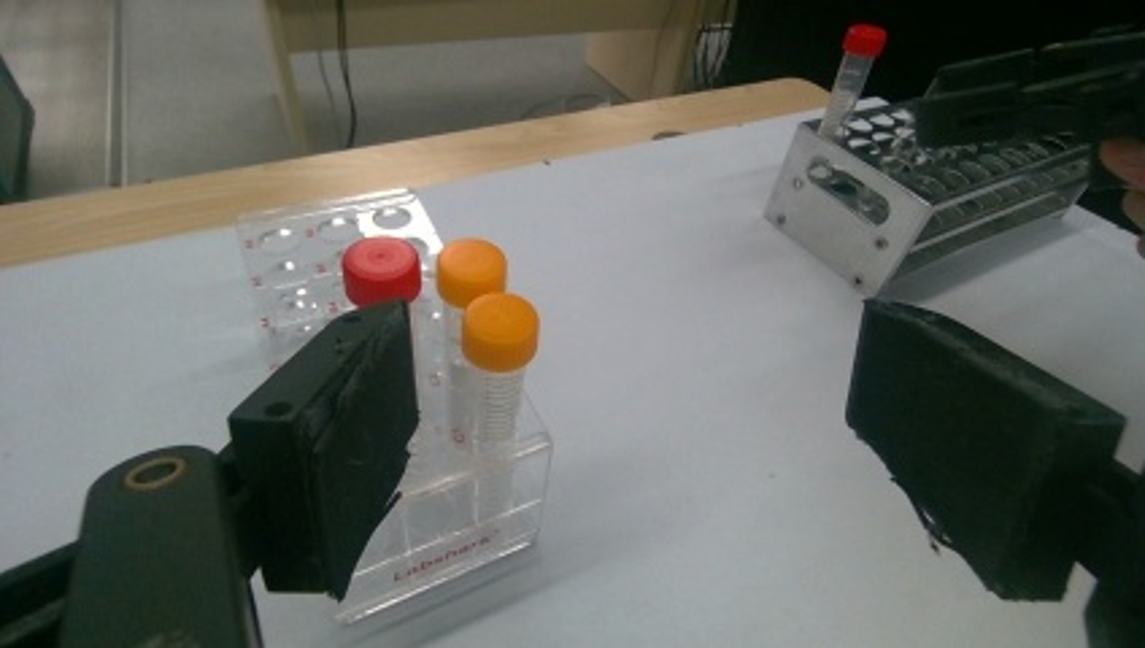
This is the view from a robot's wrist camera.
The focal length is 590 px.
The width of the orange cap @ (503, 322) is 2 cm.
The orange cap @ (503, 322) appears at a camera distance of 16 cm.
